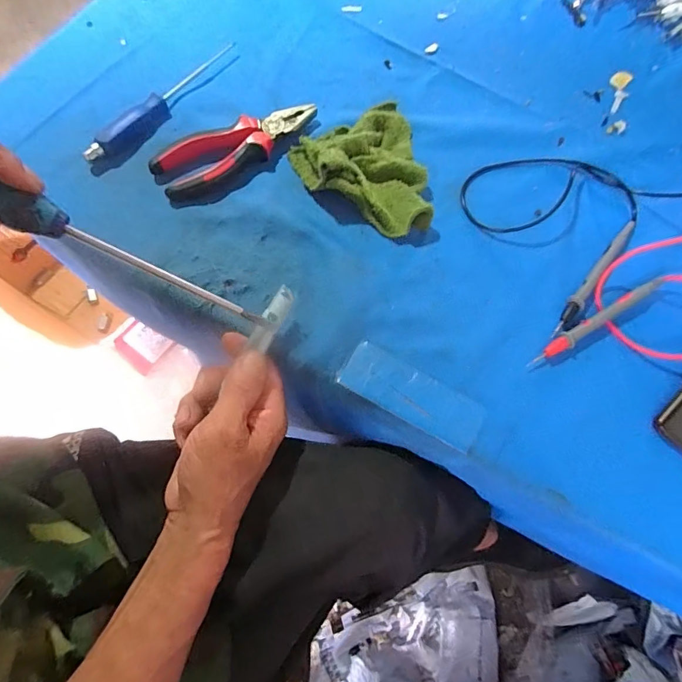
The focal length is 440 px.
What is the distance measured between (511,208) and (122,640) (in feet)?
1.461

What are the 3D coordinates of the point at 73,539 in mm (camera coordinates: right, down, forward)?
(-194, 144, 319)

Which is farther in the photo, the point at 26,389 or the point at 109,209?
the point at 26,389

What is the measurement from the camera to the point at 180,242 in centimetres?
38.0

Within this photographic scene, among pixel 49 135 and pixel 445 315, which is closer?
pixel 445 315

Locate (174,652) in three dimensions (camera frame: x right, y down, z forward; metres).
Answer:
(-0.101, 0.189, 0.267)

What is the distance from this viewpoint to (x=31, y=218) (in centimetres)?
25.5

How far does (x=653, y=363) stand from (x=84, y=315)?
1077mm

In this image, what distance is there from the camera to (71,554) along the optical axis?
32.4cm

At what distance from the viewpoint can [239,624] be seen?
34.4cm

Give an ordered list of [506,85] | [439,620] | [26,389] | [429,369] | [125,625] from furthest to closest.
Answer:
[26,389] → [439,620] → [506,85] → [429,369] → [125,625]

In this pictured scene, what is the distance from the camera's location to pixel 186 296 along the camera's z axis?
0.360 meters

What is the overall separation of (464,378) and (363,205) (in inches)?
6.81

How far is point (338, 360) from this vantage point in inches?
13.66

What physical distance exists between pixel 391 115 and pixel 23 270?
939 millimetres

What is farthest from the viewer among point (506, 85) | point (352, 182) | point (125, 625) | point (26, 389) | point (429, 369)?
point (26, 389)

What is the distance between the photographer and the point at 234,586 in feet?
1.000

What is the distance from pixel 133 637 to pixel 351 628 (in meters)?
0.654

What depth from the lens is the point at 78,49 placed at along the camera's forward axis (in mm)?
452

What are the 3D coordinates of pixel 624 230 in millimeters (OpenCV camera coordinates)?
(259, -101, 402)

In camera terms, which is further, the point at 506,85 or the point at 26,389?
the point at 26,389

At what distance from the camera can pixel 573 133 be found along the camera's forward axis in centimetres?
44.3

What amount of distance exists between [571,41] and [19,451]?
2.260 feet
